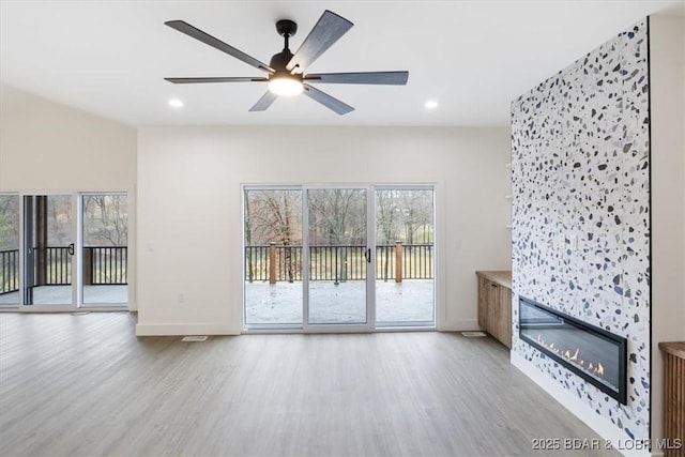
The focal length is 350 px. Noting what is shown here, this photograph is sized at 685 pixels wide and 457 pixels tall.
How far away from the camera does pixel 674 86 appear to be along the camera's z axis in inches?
81.9

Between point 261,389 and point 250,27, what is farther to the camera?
point 261,389

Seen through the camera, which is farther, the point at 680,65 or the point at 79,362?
the point at 79,362

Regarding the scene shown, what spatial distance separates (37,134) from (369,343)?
20.5 feet

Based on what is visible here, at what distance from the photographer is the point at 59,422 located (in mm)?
2617

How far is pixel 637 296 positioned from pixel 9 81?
5460 millimetres

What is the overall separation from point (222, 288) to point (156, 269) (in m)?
0.89

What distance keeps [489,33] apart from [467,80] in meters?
0.83

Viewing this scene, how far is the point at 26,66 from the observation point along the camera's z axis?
2.99m

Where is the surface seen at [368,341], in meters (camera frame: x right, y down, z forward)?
(0.32, 1.39, 4.32)

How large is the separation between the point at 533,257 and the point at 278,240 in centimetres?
317

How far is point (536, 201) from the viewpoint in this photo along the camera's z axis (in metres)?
3.19

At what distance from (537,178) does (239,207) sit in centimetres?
348

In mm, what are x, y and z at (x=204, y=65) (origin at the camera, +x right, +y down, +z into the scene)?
(-1142, -1351, 2918)

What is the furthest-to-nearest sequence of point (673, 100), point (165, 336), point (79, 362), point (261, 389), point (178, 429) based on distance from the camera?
1. point (165, 336)
2. point (79, 362)
3. point (261, 389)
4. point (178, 429)
5. point (673, 100)

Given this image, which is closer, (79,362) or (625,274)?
(625,274)

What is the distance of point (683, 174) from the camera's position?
2.10 metres

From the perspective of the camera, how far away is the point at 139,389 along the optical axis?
3.12 meters

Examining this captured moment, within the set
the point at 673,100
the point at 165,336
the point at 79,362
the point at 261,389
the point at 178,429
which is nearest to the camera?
the point at 673,100

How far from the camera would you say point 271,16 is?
7.35 ft

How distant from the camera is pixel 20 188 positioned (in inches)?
228

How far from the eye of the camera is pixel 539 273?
316cm

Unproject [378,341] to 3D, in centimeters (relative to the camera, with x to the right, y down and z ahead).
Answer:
(44, 139, 432)
